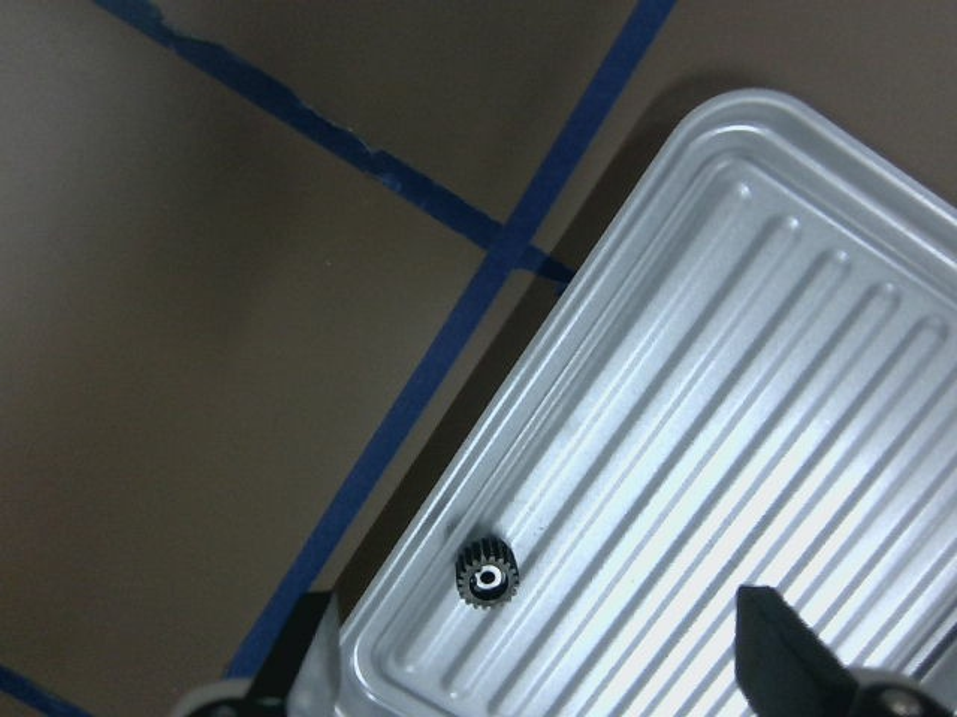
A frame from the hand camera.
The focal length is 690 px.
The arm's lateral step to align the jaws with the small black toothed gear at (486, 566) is 1 centimeter left.
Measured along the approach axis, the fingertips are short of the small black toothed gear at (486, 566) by 8 centimeters.
